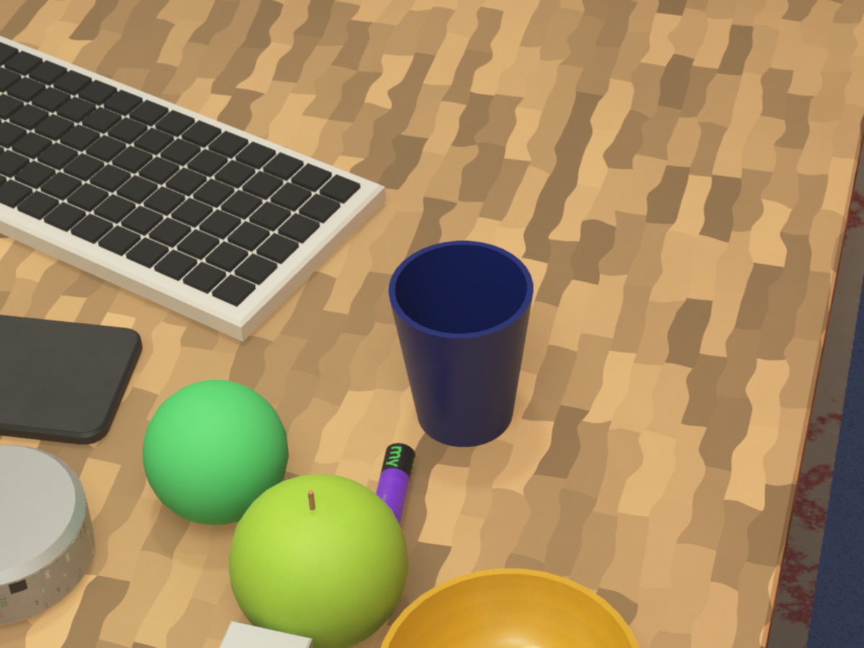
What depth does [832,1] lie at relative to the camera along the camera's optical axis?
1214 millimetres

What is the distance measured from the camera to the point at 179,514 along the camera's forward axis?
0.899m

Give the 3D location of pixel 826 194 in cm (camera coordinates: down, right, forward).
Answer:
(-7.1, 21.5, 108.1)

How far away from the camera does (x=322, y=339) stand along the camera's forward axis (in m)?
1.011

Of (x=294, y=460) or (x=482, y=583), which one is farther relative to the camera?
(x=294, y=460)

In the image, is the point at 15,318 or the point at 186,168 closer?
the point at 15,318

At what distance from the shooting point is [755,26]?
1.198 m

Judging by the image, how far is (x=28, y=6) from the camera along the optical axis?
1.240m

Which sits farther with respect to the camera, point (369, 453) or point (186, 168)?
point (186, 168)

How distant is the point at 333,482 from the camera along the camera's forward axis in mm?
849

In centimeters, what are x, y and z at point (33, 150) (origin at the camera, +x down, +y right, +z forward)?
(-9.7, -22.2, 110.5)

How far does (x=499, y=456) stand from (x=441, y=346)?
3.12 inches

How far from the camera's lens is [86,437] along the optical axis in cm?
95.7

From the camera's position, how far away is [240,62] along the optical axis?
1.189 meters

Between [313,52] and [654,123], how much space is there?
21.3 cm

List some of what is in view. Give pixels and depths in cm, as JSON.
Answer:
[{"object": "cup", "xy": [462, 366], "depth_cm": 90.5}]

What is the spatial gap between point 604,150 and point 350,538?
369 mm

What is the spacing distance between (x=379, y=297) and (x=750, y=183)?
22.0 cm
